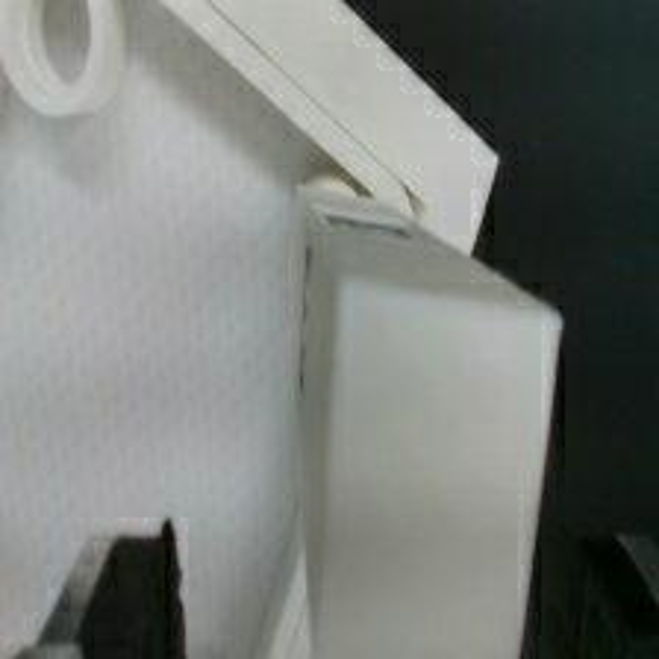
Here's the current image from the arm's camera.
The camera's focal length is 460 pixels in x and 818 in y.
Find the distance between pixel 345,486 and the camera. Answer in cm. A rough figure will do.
6 cm.
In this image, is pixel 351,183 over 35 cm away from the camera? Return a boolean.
False
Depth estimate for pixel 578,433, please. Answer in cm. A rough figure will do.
22 cm.
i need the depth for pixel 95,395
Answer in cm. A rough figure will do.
19 cm.
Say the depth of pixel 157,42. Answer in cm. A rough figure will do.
17 cm.
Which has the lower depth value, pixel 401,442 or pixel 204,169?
Pixel 401,442.
